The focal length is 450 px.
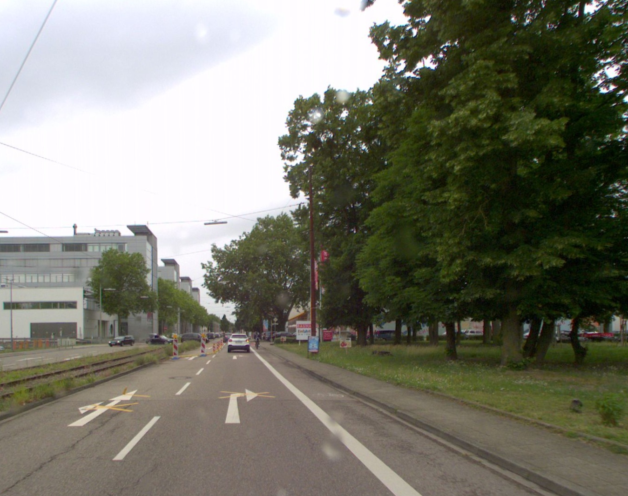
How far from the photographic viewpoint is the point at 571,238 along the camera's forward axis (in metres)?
15.6

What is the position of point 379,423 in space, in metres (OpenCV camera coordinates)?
(1.12, 3.00, 7.71)

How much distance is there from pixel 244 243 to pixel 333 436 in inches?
2727

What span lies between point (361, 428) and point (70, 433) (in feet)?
15.5

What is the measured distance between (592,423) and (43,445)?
8.07 metres

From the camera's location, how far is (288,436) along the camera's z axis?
6.47 meters

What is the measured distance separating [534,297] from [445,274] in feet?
10.6

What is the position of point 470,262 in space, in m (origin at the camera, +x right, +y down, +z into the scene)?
(5.96, 0.68, 19.01)

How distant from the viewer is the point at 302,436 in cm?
656

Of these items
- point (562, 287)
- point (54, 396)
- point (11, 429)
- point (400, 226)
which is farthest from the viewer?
point (400, 226)

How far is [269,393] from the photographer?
37.5 feet

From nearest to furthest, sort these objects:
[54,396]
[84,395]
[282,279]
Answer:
[54,396]
[84,395]
[282,279]

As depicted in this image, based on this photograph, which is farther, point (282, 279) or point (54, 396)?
point (282, 279)

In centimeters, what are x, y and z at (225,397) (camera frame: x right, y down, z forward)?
(-218, 357, 1047)

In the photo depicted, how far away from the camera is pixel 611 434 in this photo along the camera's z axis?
6.00 m

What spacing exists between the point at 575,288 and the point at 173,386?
14.3 metres

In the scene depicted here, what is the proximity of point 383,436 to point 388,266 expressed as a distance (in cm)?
1464

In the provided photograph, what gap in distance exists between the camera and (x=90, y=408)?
871 cm

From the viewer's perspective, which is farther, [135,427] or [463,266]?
[463,266]

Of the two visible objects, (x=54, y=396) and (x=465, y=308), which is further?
(x=465, y=308)

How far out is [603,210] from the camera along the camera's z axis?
21043 mm

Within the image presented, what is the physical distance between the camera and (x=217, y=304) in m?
74.0

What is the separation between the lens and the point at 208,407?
29.3 feet
